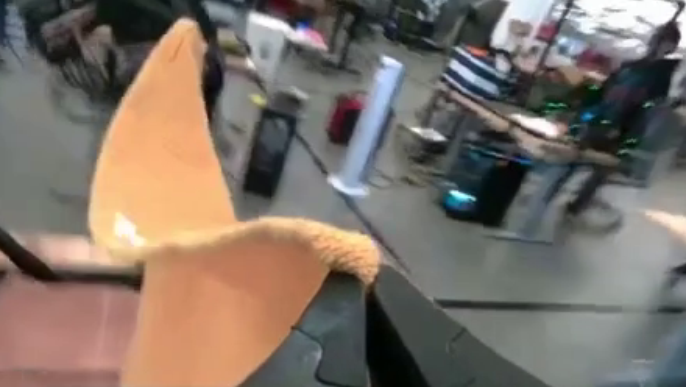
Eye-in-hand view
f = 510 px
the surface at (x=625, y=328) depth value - 10 feet
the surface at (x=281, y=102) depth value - 10 feet
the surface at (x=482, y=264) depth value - 11 feet
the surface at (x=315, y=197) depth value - 11 feet
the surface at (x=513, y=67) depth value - 14 feet
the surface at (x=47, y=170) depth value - 8 feet
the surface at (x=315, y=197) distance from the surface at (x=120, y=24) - 10 feet
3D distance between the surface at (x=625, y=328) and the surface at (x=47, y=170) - 11 feet
